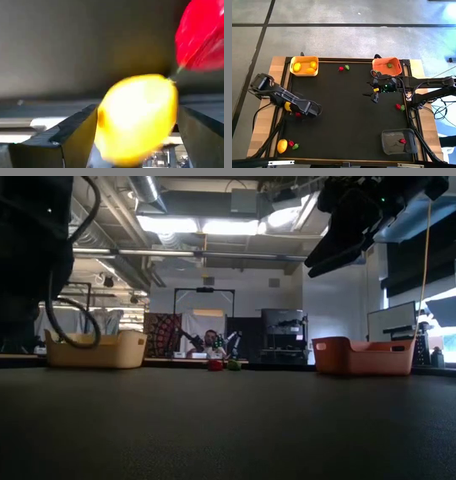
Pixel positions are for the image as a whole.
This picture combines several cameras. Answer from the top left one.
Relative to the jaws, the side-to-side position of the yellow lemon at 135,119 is 0.3 cm left.
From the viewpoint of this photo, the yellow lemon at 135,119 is 10.2 cm away.
